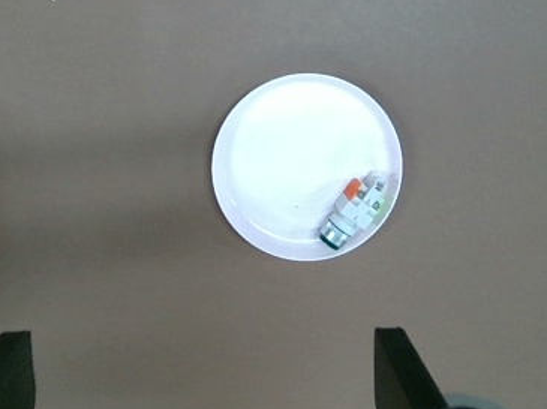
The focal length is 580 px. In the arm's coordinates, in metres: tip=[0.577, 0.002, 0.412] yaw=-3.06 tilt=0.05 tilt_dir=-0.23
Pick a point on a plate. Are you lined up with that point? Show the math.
Plate: pixel (306, 134)
Where the gripper would land: (245, 147)
Error right in the image ≈ 0.061 m
Error up in the image ≈ 0.012 m
Image right, in the arm's axes = (cos(yaw), sin(yaw)) = (cos(-3.06), sin(-3.06)) = (-0.997, -0.082)
Image up, in the arm's axes = (-sin(yaw), cos(yaw)) = (0.082, -0.997)
Move = error right · image right + error up · image up = 0.061 · (-0.997, -0.082) + 0.012 · (0.082, -0.997) = (-0.060, -0.017) m
Goal = tip + move = (0.577, 0.002) + (-0.060, -0.017) = (0.517, -0.015) m
Length of the move = √((-0.060)² + (-0.017)²) = 0.062 m
Lined up (within 0.02 m)? 0.062 ≥ 0.02, so no
